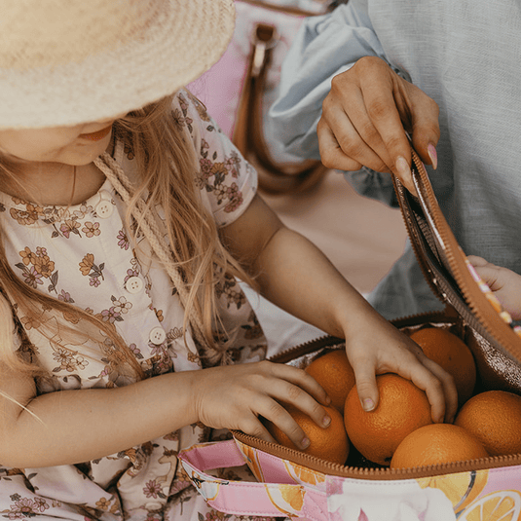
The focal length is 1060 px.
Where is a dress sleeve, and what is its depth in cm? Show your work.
Pixel: (217, 163)
Endpoints: (184, 91), (240, 215)
Size in the image = √((240 − 184)² + (215 − 91)²) = 136 px
Physical size ≈ 12.4 cm
Distance = focal length × physical size / size in the image = 1060 × 12.4 / 136 = 96.6 cm
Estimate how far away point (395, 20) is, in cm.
95.3
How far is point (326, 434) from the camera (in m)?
0.85
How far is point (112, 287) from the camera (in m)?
0.88
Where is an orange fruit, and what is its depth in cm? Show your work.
Pixel: (437, 447)
Endpoints: (393, 453), (480, 441)
Size in the image = √((480 − 393)² + (453 − 441)²) = 88 px
Physical size ≈ 6.6 cm
Distance = focal length × physical size / size in the image = 1060 × 6.6 / 88 = 79.5 cm
